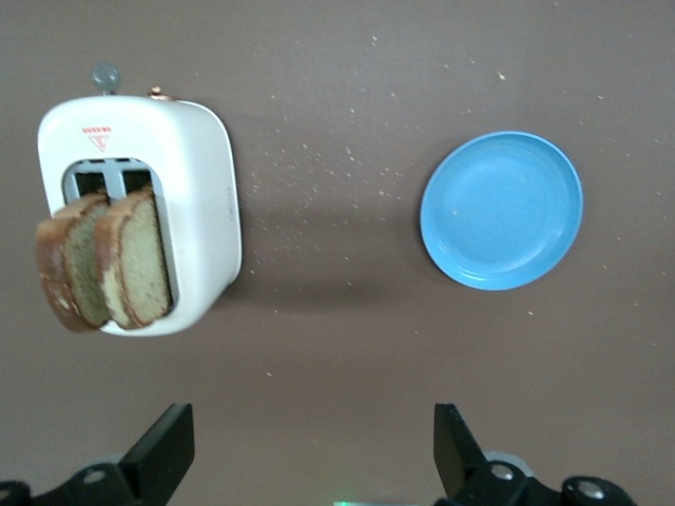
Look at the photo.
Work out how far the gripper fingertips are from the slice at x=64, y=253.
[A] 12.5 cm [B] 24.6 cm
[B]
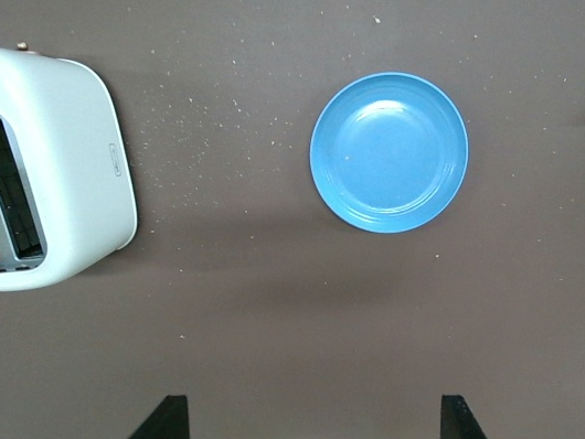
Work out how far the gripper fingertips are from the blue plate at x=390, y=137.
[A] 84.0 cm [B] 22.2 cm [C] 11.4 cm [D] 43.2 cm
[D]
